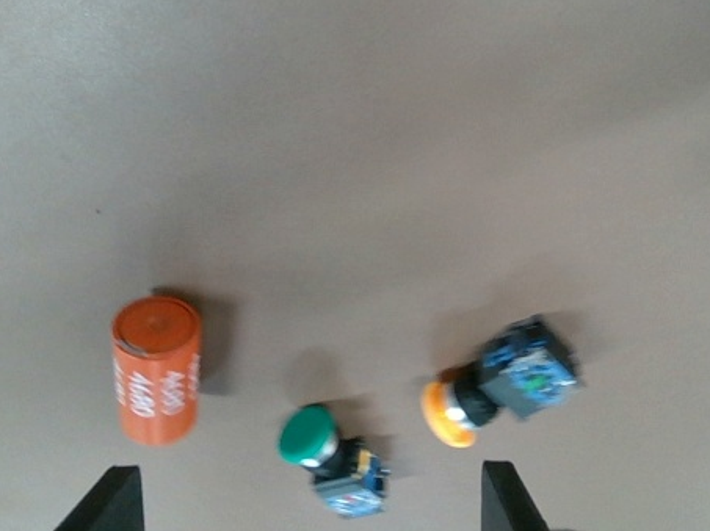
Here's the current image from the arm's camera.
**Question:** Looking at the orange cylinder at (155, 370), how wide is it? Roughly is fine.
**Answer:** roughly 0.04 m

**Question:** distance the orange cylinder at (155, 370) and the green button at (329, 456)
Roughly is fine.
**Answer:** roughly 0.12 m

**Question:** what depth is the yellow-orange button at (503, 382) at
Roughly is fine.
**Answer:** roughly 0.30 m

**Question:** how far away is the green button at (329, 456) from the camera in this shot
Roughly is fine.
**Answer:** roughly 0.36 m

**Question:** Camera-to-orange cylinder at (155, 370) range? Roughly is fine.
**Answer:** roughly 0.32 m

